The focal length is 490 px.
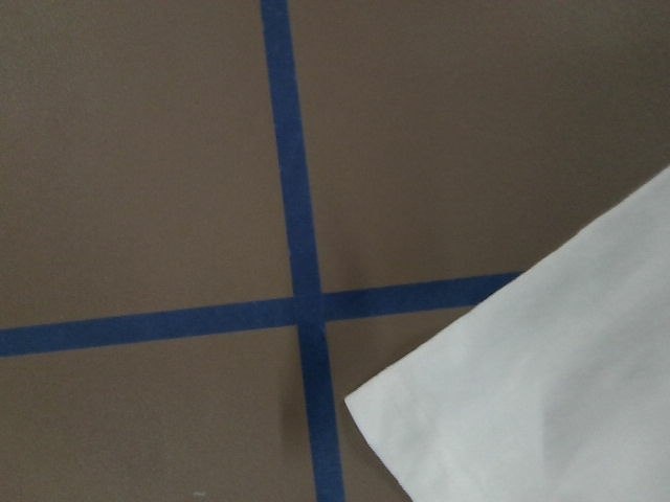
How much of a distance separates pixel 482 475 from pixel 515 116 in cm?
12.6

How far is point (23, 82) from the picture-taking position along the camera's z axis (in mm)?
177

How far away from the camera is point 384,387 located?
0.168m

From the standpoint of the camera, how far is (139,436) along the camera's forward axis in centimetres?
17.1

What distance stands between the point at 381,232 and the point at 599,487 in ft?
0.376

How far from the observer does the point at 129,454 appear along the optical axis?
0.559ft

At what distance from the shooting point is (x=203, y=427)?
6.71 inches

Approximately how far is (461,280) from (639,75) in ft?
0.318

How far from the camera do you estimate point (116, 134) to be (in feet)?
0.576

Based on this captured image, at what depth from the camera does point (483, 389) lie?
168 mm

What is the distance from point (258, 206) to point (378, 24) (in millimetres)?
79

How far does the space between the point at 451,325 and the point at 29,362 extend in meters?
0.150

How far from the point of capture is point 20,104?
177 mm

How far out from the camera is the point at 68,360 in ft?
0.566

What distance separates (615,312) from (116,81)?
0.195 metres

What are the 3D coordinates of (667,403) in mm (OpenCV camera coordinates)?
(114, 51, 166)

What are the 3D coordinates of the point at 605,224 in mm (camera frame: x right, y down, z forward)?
(94, -10, 170)

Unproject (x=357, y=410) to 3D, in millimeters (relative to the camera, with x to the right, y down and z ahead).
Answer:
(8, 54, 168)
